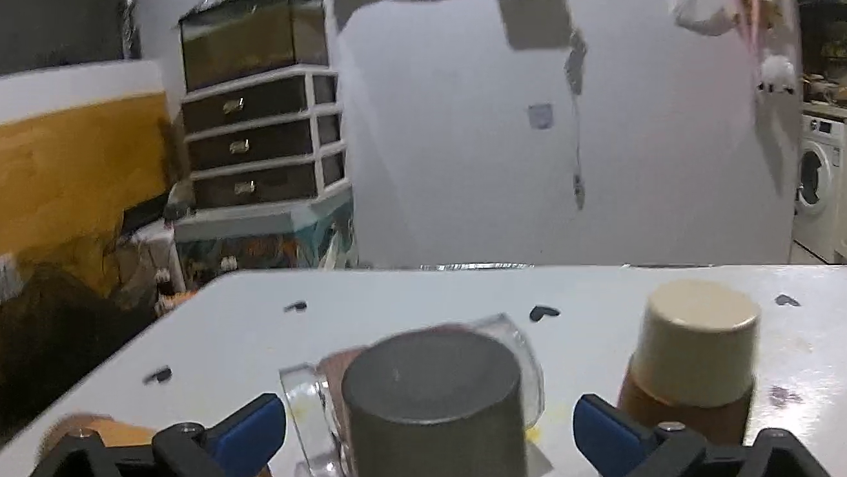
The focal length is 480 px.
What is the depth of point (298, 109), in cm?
89.1
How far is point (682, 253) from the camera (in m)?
1.022
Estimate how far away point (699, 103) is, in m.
0.886
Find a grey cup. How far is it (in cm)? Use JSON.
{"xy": [436, 424], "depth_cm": 13.0}
